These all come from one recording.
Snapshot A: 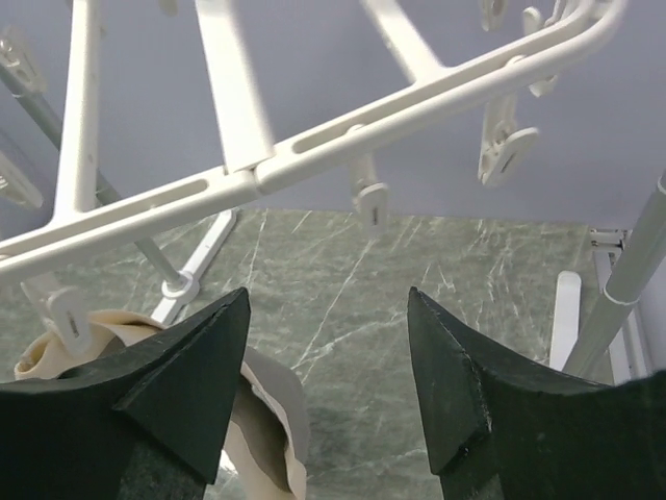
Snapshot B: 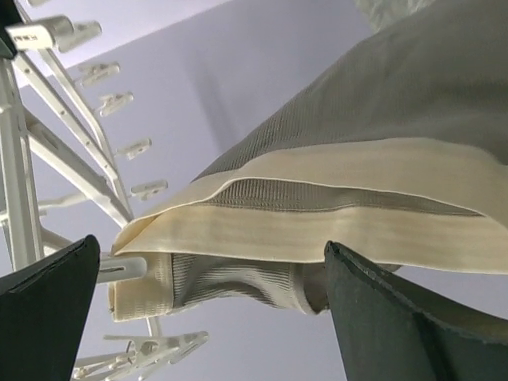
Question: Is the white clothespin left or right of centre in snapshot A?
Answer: Right

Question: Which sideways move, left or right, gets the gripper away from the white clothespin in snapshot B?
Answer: Right

